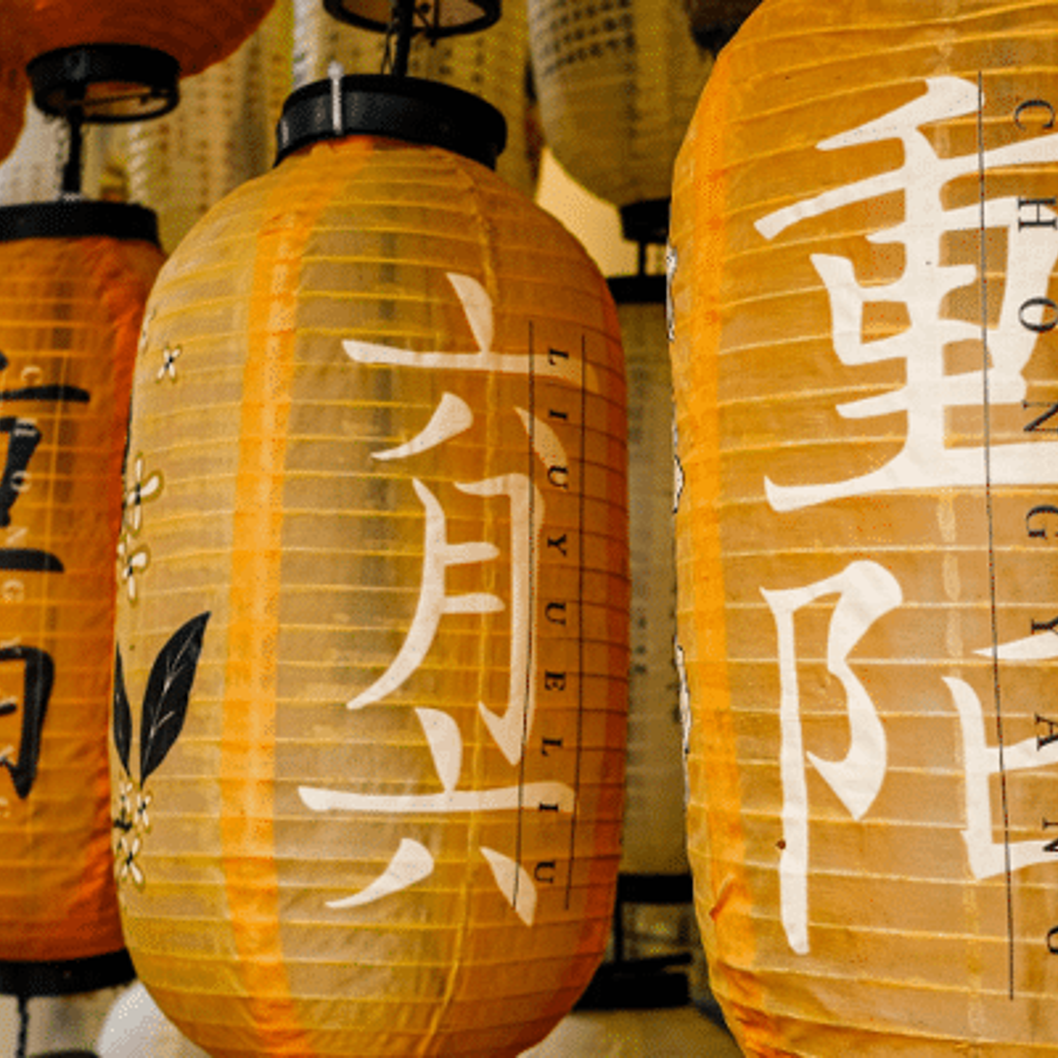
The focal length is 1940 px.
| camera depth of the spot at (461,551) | 31.6 inches. |
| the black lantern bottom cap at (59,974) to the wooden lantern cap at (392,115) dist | 18.9 inches. |
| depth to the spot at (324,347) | 31.7 inches. |
